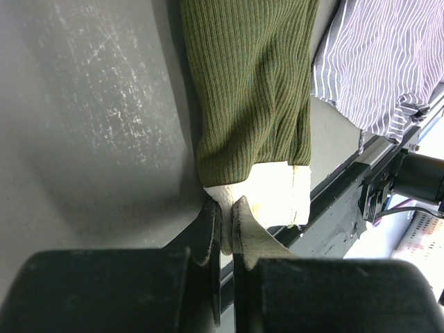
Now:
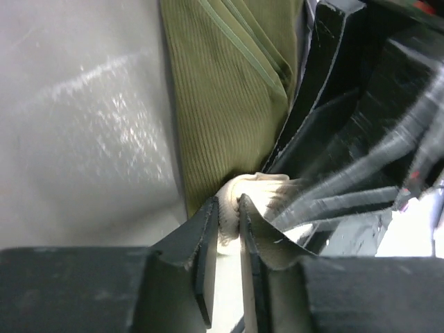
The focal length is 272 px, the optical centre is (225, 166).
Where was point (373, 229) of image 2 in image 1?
[346, 234]
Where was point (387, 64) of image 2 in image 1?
moved
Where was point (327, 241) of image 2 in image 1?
[301, 234]
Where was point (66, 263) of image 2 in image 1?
on the gripper
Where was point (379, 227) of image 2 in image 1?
[352, 234]
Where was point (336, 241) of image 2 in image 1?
[310, 237]
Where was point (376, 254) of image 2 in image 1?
on the gripper
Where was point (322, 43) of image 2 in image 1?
moved
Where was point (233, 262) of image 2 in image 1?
hidden
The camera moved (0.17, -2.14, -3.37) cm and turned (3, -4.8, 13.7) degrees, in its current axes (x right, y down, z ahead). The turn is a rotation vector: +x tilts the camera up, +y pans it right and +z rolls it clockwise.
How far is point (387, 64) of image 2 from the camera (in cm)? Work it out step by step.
Match in image 1: it moved, so can't triangulate
Depth ~ 9.6 cm
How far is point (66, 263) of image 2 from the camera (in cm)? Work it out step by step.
Match in image 1: it moves with the camera, so can't triangulate
Depth ~ 3.3 cm
